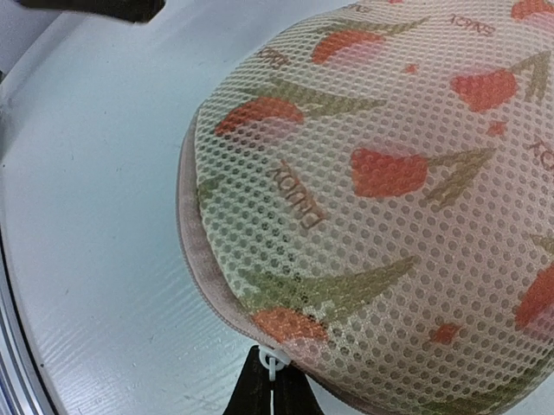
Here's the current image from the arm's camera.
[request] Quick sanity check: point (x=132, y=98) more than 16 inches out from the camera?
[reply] Nope.
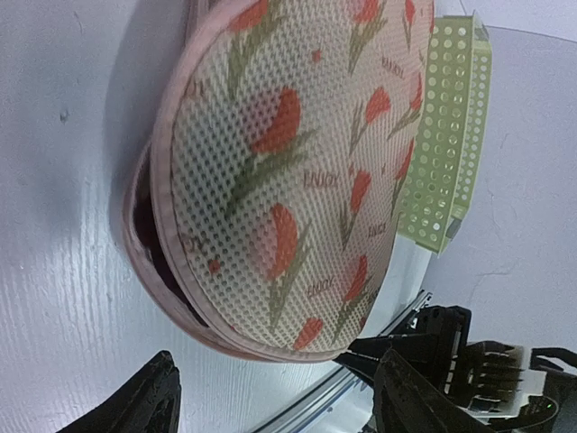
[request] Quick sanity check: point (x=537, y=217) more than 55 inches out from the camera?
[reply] Nope.
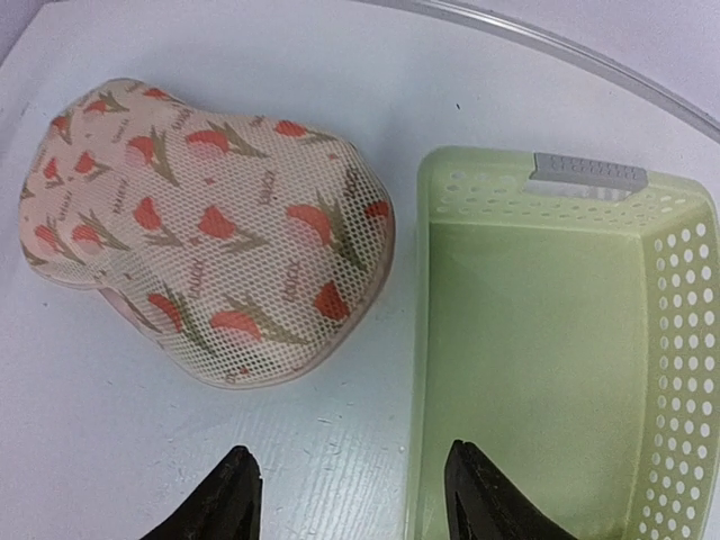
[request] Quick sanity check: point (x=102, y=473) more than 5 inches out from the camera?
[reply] Yep.
